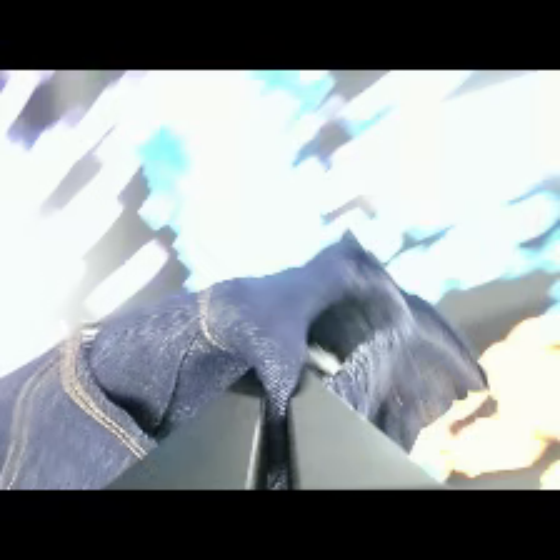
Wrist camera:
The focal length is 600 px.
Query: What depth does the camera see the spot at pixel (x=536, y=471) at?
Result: ~0.332 m.
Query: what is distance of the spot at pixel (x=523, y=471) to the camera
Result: ~0.333 m.
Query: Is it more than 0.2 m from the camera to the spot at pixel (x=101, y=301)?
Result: Yes.
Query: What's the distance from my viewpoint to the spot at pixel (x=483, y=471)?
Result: ~0.336 m.
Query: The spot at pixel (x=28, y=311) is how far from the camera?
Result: ~0.408 m.
